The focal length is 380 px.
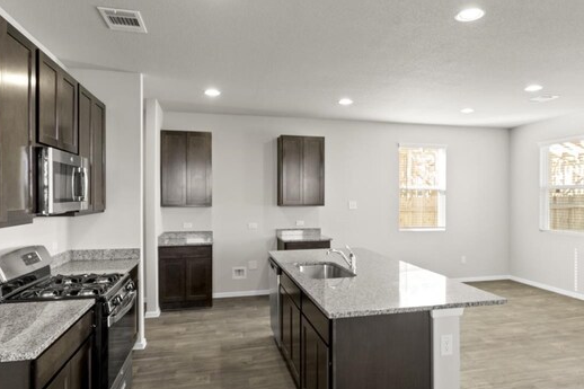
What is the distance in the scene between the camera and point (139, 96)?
3.70 metres

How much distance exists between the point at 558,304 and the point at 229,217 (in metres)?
4.73

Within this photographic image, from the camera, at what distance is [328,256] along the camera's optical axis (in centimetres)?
370

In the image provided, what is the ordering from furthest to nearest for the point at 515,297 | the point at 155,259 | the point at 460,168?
the point at 460,168 > the point at 515,297 > the point at 155,259

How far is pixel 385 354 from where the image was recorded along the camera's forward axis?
214 centimetres

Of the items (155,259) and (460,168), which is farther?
(460,168)

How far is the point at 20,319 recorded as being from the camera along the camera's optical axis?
77.5 inches

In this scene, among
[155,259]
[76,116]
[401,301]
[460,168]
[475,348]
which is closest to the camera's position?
[401,301]

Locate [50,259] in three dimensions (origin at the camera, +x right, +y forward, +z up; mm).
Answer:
(-1845, 2906, -496)

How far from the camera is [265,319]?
4.59 metres

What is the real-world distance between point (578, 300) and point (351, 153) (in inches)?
152

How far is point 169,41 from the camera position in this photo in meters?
2.90

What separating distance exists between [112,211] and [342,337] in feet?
8.55

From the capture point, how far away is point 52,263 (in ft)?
10.4

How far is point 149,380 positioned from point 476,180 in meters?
5.91

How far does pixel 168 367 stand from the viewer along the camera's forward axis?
337 centimetres

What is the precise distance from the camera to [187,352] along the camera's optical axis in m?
3.67

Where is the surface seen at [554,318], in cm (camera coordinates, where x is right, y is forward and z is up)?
(319, 459, -150)

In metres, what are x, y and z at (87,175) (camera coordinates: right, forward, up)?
(-1.62, 2.99, 0.15)

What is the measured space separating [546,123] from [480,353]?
13.7ft

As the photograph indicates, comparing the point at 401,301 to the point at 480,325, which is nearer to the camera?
the point at 401,301

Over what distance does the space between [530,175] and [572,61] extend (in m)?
3.44
